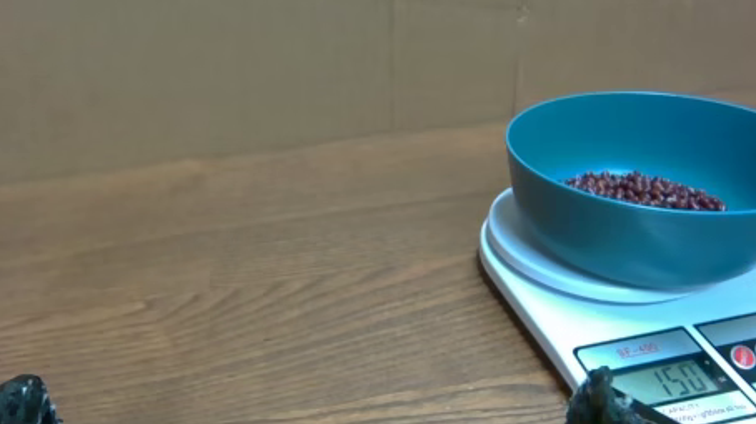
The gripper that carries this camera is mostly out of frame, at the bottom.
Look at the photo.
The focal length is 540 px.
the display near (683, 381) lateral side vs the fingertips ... Right
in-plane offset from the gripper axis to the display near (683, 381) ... Right 185 mm, then down 122 mm
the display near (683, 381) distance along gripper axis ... 136 mm
